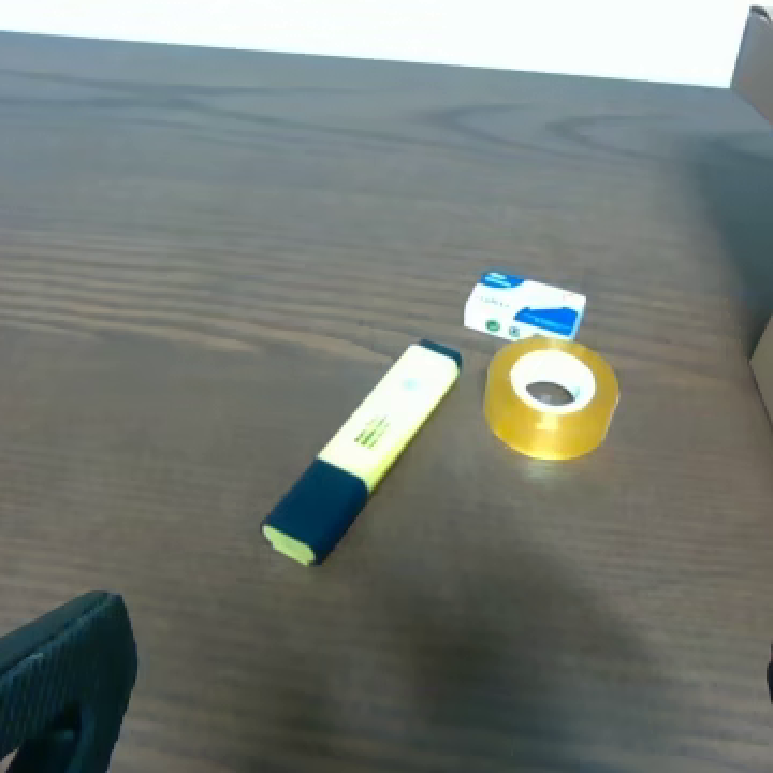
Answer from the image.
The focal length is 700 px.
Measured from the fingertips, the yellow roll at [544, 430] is 190 millimeters away.
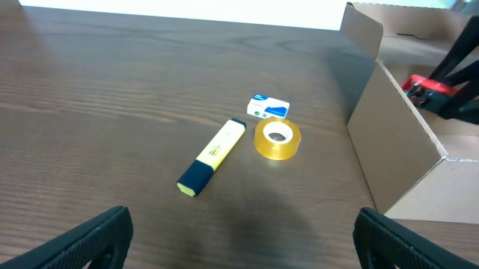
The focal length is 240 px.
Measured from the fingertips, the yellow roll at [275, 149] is 191 millimeters away.
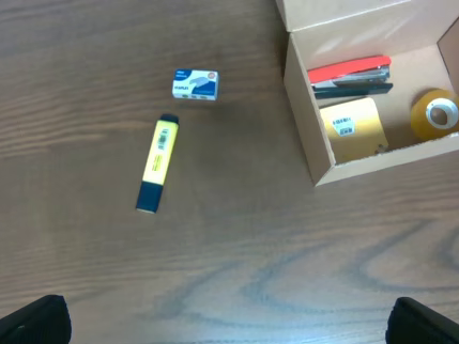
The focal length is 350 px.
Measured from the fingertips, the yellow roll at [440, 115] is 387 millimeters away.
